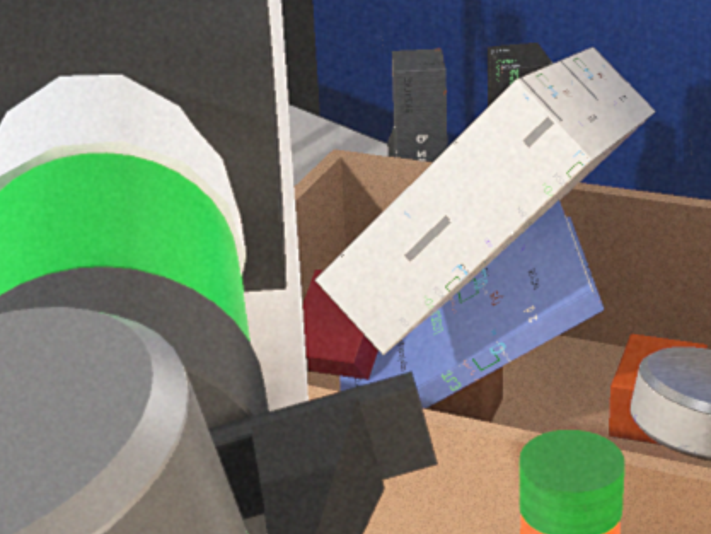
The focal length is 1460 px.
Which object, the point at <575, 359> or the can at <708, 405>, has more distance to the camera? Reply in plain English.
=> I think the point at <575, 359>.
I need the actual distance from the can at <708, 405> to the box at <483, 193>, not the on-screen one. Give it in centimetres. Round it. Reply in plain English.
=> Estimated: 18cm.
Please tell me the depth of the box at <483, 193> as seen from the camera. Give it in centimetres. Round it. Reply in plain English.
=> Approximately 79cm.
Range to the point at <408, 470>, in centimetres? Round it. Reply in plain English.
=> Close to 29cm.
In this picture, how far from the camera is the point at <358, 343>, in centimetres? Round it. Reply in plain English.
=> It's 90cm away.
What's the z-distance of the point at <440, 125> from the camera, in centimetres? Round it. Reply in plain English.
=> It's about 105cm away.
